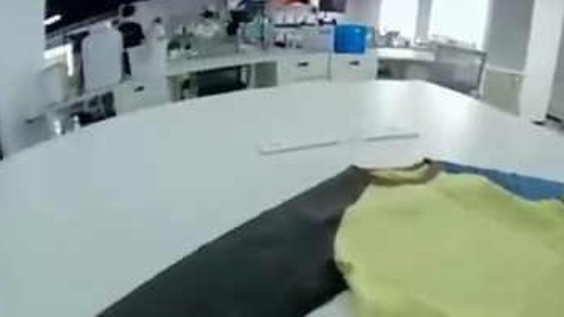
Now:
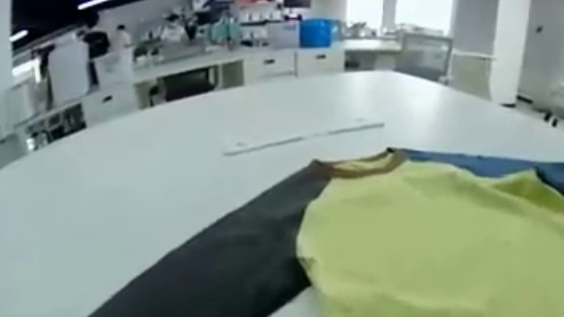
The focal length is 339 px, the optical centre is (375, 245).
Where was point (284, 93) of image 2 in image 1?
[319, 97]
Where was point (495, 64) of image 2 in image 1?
[526, 81]
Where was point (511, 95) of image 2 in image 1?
[541, 113]
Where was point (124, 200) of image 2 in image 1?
[156, 190]
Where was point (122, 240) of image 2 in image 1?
[153, 230]
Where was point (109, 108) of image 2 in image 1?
[141, 98]
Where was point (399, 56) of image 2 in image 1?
[431, 67]
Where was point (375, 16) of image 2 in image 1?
[409, 26]
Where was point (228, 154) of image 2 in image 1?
[263, 153]
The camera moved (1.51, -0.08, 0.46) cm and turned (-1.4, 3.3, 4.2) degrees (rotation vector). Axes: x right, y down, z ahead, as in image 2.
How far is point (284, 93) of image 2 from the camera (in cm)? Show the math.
Match in image 1: (319, 97)
Lens distortion: too large to triangulate
Depth by eye ≈ 83.7 cm
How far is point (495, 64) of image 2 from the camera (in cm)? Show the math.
Match in image 1: (526, 81)
Lens distortion: too large to triangulate
Depth by eye ≈ 381.0 cm
